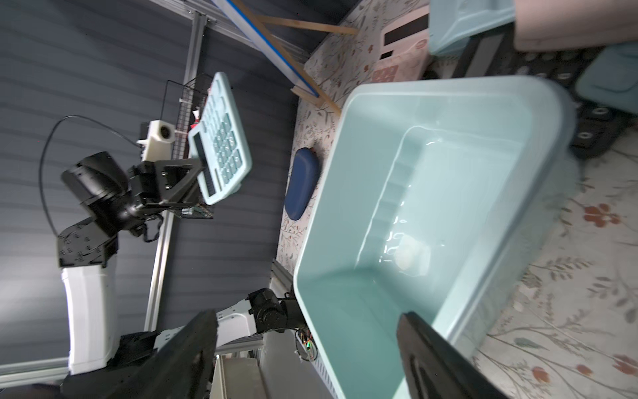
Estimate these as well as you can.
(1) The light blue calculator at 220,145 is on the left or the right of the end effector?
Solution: left
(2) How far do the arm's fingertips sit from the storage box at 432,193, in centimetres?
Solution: 28.5
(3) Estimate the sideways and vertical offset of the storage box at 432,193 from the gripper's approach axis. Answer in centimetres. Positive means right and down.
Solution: (17.1, 5.0)
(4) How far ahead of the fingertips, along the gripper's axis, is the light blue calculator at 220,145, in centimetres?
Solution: 22.1
